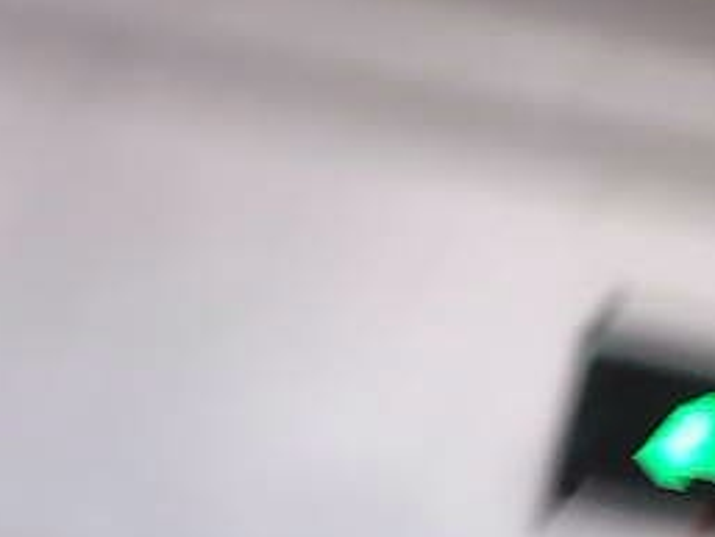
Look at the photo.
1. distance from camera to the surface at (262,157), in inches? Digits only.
27.7
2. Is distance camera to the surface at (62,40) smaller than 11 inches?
no
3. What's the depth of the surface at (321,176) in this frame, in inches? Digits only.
27.6
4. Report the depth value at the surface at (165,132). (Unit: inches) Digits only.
27.9
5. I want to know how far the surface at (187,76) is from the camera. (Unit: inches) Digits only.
27.4
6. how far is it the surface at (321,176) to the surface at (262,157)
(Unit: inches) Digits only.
1.3
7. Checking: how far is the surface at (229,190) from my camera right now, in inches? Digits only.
28.2
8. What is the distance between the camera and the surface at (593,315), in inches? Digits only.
27.6
